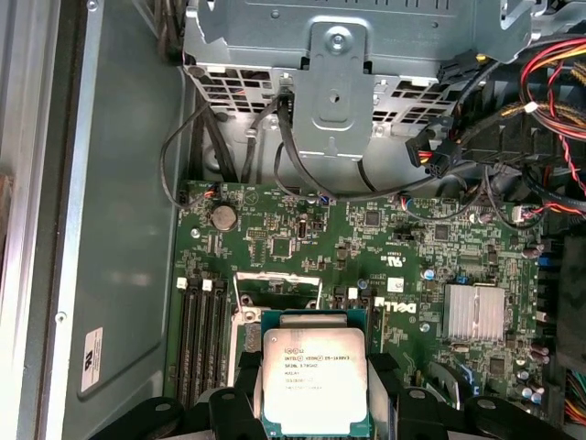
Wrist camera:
The real-world distance between the cpu cover at (276, 273) and the drive cage at (334, 82) is approximately 6 inches.
Along the camera's viewing axis, the cpu cover at (276, 273) is 12 inches out.
From the look of it, the spot at (540, 293) is 12 inches from the camera.
